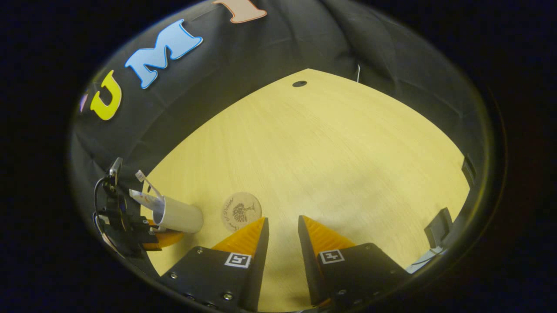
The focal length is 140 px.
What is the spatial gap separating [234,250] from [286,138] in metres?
0.276

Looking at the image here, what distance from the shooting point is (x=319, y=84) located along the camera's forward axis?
41.3 centimetres

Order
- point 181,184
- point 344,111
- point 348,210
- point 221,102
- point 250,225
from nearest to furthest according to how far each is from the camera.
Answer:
1. point 250,225
2. point 348,210
3. point 344,111
4. point 181,184
5. point 221,102

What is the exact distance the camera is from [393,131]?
218 mm

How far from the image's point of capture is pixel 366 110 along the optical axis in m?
0.276

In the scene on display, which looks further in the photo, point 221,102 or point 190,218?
point 221,102

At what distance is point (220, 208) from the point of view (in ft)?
0.896

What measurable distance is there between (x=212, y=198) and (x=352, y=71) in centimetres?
86.2

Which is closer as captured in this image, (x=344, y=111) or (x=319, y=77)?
(x=344, y=111)

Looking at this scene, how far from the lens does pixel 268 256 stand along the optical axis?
0.182 meters

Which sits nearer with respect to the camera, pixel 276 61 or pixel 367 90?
pixel 367 90

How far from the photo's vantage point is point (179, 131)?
54.7 centimetres

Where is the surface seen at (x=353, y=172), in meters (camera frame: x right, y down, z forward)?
(0.128, 0.025, 0.215)

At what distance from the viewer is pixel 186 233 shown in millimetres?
262

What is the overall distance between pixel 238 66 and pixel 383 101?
21.45 inches

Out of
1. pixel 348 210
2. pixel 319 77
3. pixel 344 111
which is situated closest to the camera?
pixel 348 210

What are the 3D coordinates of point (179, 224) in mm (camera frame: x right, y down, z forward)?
(-208, 155, 208)

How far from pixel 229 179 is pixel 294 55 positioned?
64.0 centimetres

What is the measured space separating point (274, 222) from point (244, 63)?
2.057ft

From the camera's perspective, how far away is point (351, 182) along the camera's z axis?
208mm

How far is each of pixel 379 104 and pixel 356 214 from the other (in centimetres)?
31.6

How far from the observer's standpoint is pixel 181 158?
1.588 feet

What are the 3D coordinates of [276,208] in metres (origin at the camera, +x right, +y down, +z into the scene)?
(-0.004, 0.096, 0.233)
